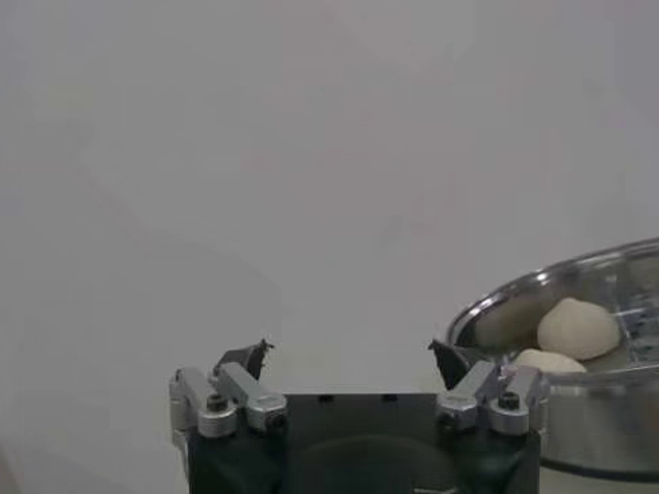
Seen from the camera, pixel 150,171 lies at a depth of 633 mm.
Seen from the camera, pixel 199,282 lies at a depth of 653 mm.
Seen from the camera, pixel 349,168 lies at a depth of 652 mm.
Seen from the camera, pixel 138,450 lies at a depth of 670 mm.
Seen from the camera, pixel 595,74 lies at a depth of 666 mm.
